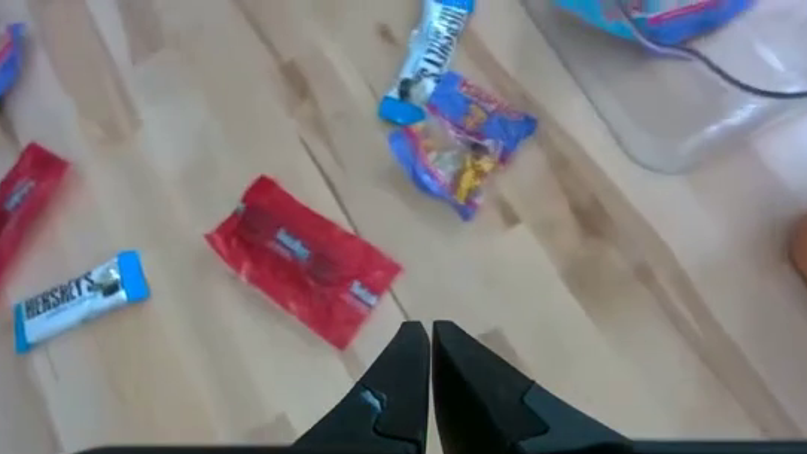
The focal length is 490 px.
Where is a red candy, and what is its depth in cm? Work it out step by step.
Pixel: (316, 268)
Endpoints: (271, 298), (328, 221)
Size in pixels = √((328 - 271)² + (298 - 221)²) = 96 px
Actual size ≈ 5.7 cm
Distance from the camera = focal length · actual size / size in pixels = 490 · 5.7 / 96 = 29.1 cm
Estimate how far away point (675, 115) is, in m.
0.28
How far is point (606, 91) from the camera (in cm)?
29.0
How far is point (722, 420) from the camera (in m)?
0.25
